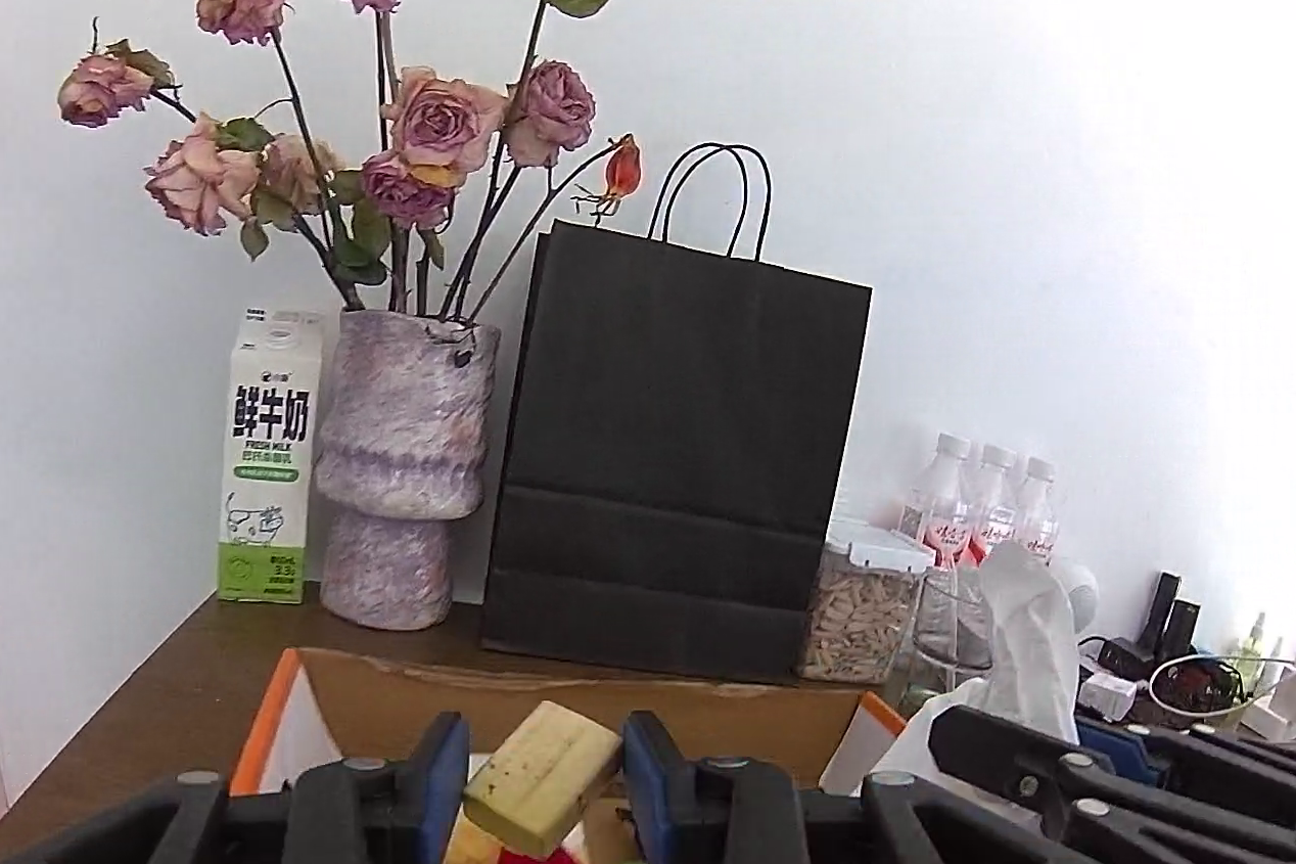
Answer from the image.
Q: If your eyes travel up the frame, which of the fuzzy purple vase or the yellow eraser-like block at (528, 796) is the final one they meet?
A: The fuzzy purple vase.
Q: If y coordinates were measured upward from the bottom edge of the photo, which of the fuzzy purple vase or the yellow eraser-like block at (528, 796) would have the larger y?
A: The fuzzy purple vase.
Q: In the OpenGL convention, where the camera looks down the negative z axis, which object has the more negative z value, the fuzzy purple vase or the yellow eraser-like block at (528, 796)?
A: The fuzzy purple vase.
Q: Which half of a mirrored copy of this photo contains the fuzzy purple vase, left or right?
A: Right.
